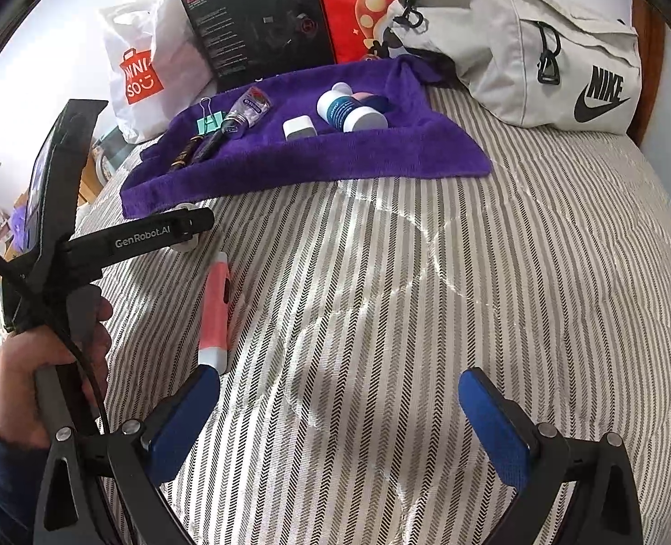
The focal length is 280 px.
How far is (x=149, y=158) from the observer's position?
276 millimetres

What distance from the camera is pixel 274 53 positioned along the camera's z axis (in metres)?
0.324

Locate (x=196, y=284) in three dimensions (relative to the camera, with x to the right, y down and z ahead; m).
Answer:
(-0.102, 0.008, 0.188)

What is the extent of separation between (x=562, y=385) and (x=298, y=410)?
14.2 cm

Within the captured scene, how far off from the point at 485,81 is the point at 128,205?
16.13 inches

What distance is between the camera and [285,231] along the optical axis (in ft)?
0.643

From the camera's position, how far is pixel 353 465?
0.109 metres

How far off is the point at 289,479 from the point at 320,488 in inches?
0.65

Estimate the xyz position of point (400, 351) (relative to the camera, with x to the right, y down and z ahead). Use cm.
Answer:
(3.3, 4.0, 13.5)

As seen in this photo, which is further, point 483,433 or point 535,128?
point 535,128

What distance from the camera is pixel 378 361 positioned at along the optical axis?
0.135m

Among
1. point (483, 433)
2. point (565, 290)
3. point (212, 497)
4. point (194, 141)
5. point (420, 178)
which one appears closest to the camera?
point (483, 433)

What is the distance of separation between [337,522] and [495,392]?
0.314 feet

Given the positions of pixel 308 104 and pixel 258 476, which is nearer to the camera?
pixel 258 476

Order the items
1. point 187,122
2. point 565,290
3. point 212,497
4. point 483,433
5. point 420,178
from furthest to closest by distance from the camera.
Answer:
point 187,122 → point 420,178 → point 565,290 → point 212,497 → point 483,433

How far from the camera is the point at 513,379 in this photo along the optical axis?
4.45 inches

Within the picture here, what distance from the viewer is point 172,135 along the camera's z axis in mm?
312

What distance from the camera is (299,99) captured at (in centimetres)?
31.4

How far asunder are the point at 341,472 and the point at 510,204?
201 millimetres

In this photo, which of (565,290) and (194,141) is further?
(194,141)

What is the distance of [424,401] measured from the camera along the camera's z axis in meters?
0.119

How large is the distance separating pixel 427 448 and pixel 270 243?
16.1 cm

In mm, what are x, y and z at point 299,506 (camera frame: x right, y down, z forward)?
(-18, 114, 101)
